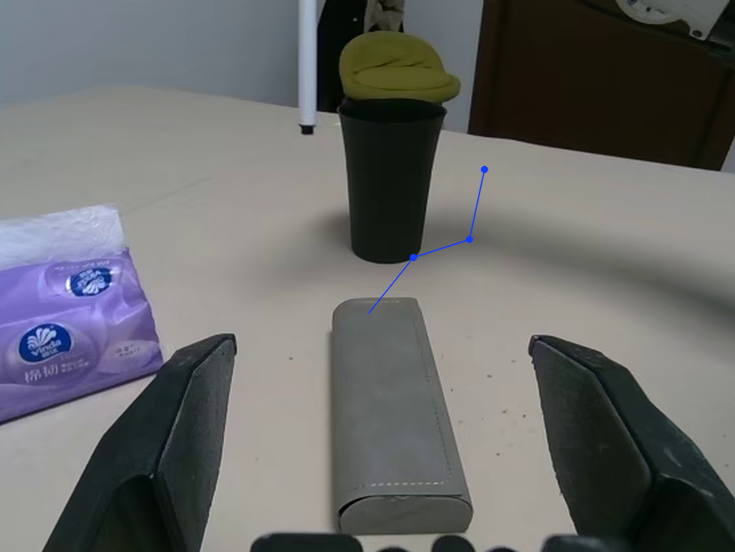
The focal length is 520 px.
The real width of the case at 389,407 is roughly 5.8 cm.
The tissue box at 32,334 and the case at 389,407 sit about 18.8 cm from each other.
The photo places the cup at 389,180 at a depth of 38.9 cm.
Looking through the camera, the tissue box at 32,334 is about 26.9 cm away.
